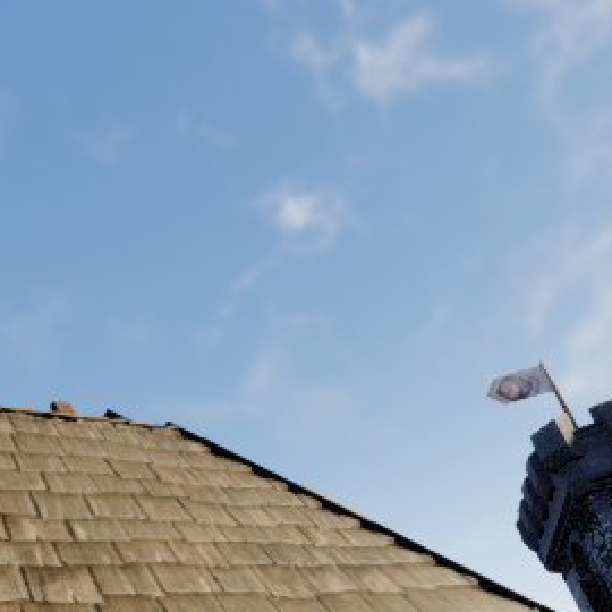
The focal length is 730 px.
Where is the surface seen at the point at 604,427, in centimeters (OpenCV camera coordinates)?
(1213, 523, 2951)

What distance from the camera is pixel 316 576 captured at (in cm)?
420

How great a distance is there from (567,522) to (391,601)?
29.6 m

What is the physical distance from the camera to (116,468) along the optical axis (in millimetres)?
4948

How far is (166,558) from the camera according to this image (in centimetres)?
386

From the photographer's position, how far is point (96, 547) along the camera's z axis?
3753 millimetres

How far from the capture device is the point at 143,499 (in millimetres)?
4584

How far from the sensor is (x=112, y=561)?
365 centimetres

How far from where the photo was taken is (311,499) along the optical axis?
17.9 ft

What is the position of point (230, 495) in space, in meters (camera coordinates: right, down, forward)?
(-0.56, 1.42, 5.12)

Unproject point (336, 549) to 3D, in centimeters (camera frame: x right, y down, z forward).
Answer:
(21, 169, 472)

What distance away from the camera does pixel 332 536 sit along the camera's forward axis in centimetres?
491

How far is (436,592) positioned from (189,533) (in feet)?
5.56

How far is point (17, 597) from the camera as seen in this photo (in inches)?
121
